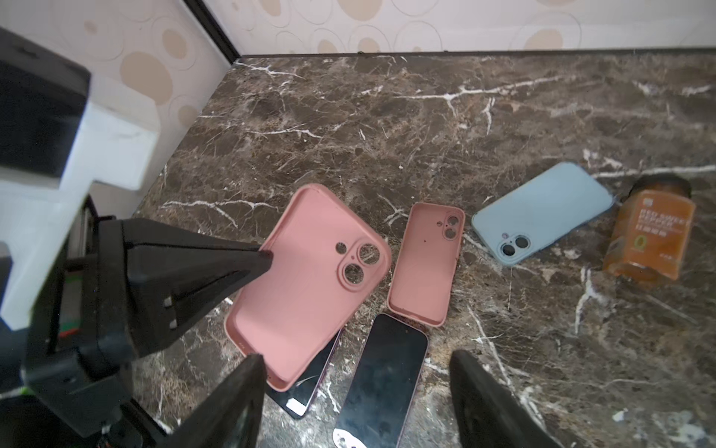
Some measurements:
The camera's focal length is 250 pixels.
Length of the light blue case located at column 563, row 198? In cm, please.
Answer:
15.1 centimetres
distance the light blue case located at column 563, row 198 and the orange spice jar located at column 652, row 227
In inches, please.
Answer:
3.2 inches
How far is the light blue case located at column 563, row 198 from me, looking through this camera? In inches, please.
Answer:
12.3 inches
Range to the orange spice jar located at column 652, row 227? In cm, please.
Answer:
24.5 centimetres
